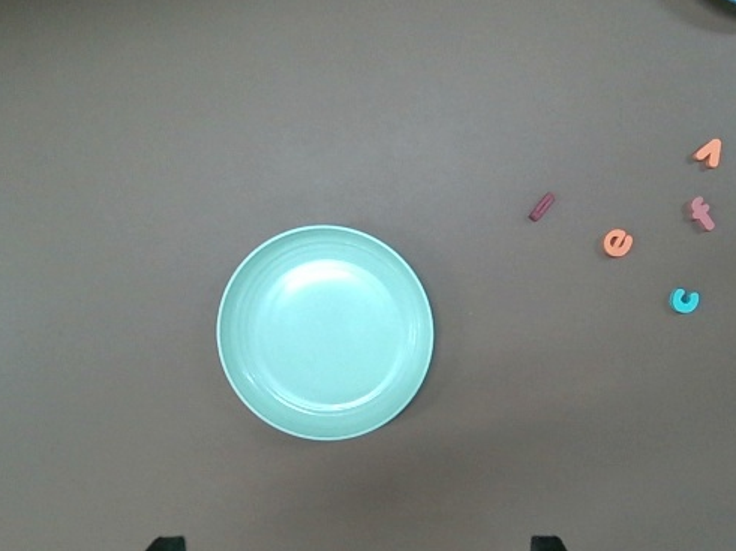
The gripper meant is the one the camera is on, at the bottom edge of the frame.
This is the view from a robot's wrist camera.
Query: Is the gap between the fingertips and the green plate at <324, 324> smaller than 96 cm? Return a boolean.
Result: true
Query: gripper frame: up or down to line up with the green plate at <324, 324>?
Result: up
